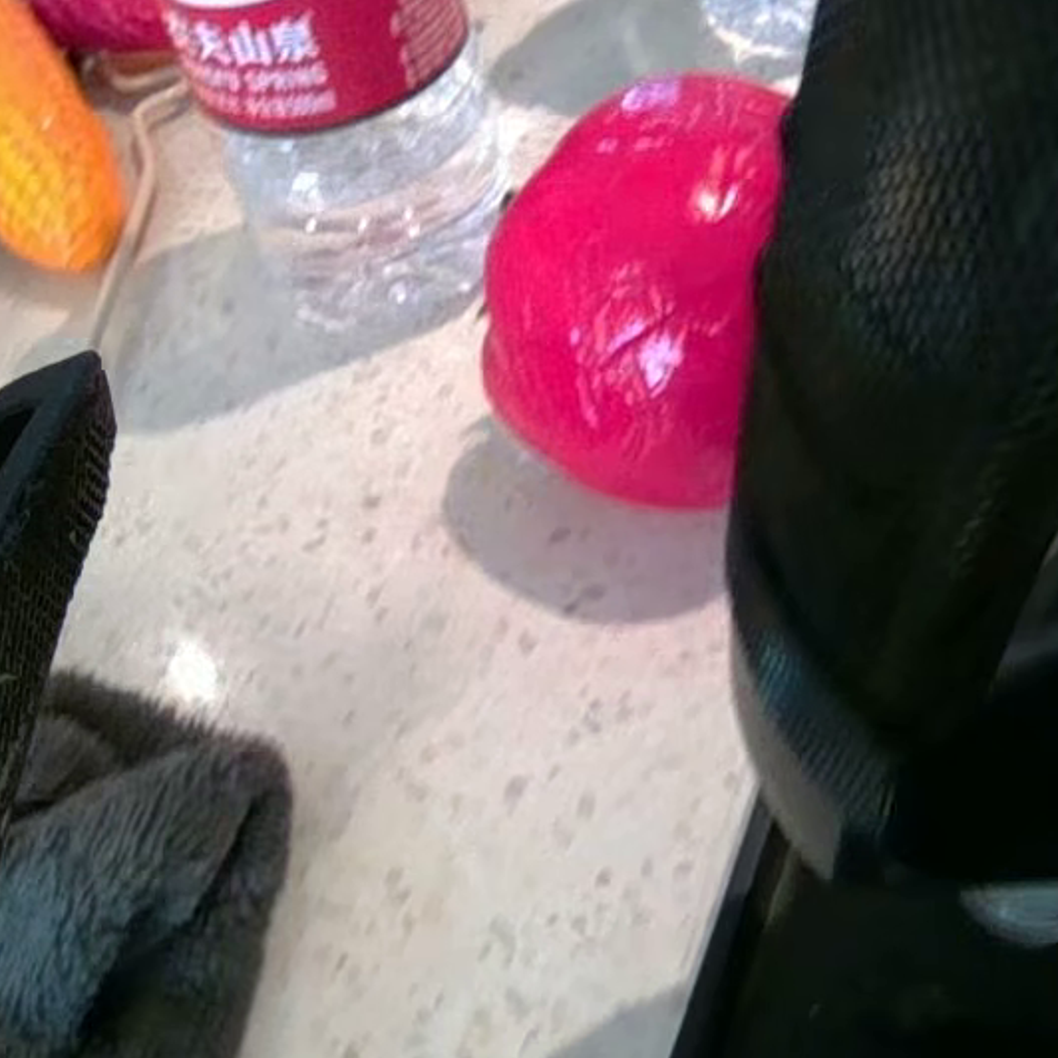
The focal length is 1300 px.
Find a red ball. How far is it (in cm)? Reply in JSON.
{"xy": [631, 289], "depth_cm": 21.6}
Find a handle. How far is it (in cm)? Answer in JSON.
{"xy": [963, 231], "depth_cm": 7.9}
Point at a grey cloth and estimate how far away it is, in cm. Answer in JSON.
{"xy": [126, 905], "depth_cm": 19.3}
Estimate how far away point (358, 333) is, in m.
0.312
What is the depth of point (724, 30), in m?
0.358
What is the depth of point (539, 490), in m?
0.272
